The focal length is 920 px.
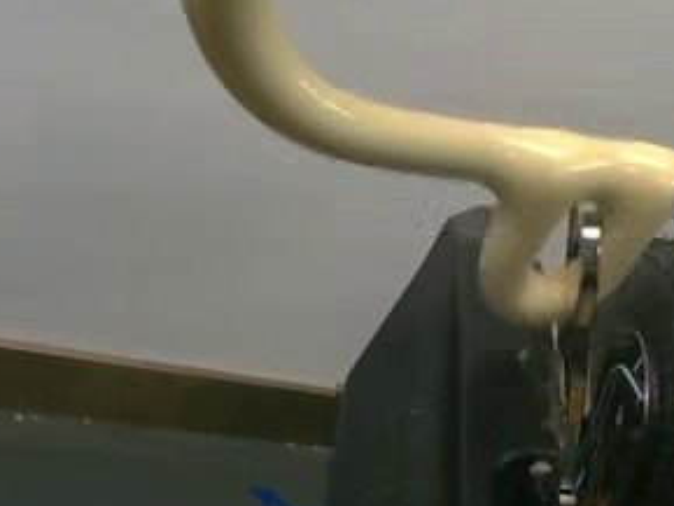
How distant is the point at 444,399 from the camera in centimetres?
6.6

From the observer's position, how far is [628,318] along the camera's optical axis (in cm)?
7.5

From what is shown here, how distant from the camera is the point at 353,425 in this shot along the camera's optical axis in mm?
69

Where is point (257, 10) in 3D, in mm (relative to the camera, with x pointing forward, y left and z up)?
(74, 6, 19)

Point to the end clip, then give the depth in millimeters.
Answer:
[581, 299], 76 millimeters

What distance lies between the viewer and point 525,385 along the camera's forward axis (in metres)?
0.068

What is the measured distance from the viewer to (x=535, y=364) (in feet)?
0.229

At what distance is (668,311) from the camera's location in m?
0.072

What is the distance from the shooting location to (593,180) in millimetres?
73

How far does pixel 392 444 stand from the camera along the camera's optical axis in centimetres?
6.4

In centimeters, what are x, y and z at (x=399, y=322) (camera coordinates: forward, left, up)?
(7.4, -0.5, -0.6)
